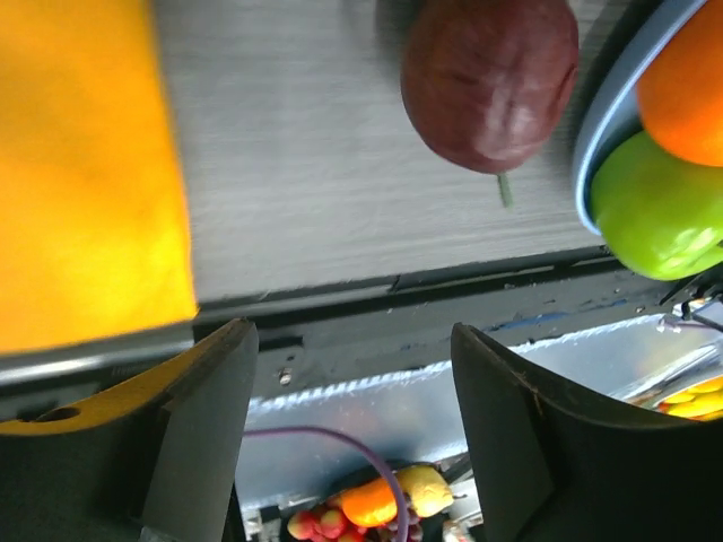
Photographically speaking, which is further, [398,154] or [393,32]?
[398,154]

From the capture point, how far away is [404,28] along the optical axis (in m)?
0.155

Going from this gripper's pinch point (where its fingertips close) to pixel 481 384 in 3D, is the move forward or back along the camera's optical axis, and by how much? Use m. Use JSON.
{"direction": "back", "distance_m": 0.037}

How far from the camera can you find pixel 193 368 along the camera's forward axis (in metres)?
0.097

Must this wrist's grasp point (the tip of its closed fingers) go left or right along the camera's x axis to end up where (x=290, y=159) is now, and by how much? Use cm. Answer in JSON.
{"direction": "left", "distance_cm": 2.7}

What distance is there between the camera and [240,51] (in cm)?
14.3

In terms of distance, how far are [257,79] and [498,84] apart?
0.265 ft

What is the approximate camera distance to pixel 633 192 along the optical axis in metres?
0.213

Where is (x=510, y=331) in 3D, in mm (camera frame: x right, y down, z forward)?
(139, 55, 417)

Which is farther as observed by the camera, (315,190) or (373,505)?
(373,505)

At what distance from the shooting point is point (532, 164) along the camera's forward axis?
237mm

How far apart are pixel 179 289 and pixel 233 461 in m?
0.106

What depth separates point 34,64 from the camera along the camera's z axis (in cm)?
11.9

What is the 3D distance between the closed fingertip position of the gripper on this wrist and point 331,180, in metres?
0.080

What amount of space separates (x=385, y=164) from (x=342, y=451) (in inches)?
18.13

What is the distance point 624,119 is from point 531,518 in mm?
212

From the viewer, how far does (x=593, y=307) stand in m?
0.442

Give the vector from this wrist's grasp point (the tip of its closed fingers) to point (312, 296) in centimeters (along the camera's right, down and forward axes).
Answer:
(-2.8, -0.4, 13.0)

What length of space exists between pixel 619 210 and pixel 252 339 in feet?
0.619

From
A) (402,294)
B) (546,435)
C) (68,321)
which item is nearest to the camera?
(546,435)

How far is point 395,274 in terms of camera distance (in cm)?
30.1

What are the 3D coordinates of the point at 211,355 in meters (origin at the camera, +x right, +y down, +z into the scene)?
(-0.036, 0.020, 0.107)

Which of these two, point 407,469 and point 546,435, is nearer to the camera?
point 546,435

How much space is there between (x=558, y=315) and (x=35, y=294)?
0.409m

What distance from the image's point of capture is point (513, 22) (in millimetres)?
123

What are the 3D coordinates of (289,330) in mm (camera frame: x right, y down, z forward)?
(-48, 38, 296)

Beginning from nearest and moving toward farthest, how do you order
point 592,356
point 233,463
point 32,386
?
point 233,463 → point 32,386 → point 592,356
